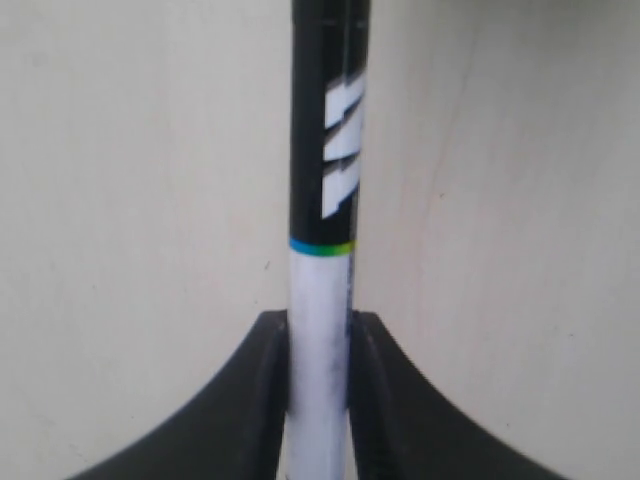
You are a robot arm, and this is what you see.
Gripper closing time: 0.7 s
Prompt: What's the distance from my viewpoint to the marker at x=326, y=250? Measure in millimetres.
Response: About 93 mm.

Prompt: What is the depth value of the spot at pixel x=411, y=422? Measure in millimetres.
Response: About 73 mm.

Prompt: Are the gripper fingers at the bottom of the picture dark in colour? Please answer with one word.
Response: Yes

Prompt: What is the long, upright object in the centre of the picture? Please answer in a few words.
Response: A black and white marker

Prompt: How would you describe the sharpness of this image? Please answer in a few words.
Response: Soft and slightly blurry

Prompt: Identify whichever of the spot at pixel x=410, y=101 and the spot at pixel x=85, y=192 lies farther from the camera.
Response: The spot at pixel x=85, y=192.

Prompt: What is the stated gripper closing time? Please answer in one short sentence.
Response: The stated gripper closing time is 0.7 s.

